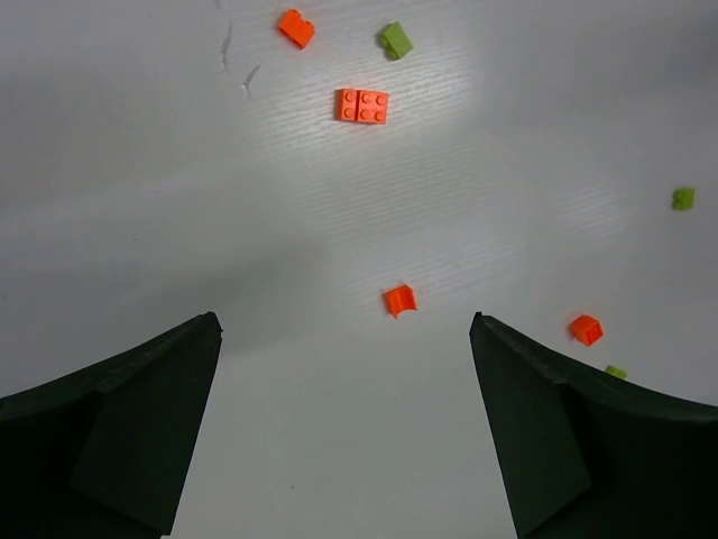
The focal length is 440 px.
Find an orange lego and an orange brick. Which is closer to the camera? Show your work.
Orange lego: at (399, 300), depth ≈ 27.9 cm
Orange brick: at (587, 330), depth ≈ 32.9 cm
Depths: 27.9 < 32.9
Closer to the camera: orange lego
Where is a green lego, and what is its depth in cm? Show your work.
Location: (395, 42)
Edges: (385, 27), (403, 55)
Apparent span = √((403 - 385)² + (55 - 27)²) = 33 px
Physical span ≈ 1.7 cm
Distance = focal length × physical span / apparent span = 440 × 1.7 / 33 = 22.7 cm
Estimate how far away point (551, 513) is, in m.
0.089
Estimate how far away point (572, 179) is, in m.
0.298
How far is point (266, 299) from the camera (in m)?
0.256
